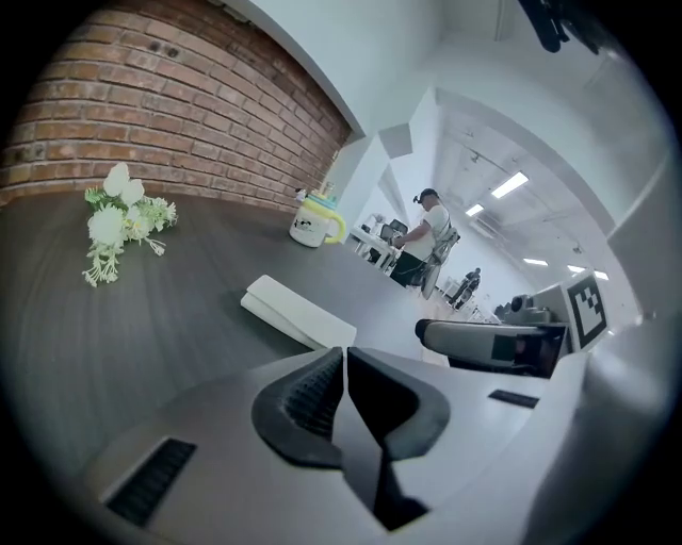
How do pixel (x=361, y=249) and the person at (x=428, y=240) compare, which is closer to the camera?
The person at (x=428, y=240), it seems.
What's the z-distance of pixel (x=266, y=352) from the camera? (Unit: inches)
Maybe 6.5in.
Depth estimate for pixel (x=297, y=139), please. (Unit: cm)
Roughly 70.0cm.
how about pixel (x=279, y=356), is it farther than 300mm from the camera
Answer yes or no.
No.
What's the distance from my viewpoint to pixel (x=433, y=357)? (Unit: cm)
About 170.4cm.
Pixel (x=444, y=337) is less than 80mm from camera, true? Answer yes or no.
No.
